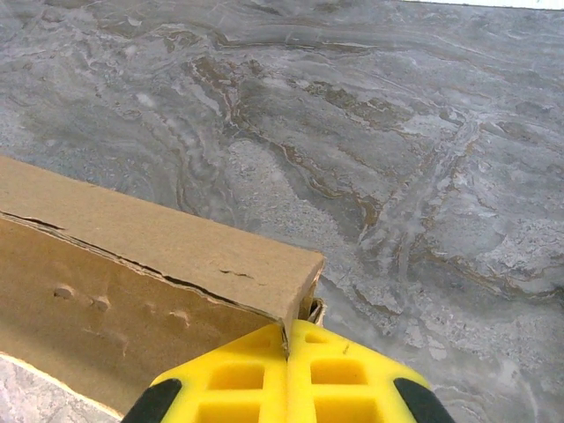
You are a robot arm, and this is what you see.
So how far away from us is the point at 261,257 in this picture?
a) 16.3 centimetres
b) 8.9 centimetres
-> b
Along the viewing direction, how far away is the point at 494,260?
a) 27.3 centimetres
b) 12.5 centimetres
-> a
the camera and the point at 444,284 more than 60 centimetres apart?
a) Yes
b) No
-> b
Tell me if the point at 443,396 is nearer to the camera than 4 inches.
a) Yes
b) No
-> b
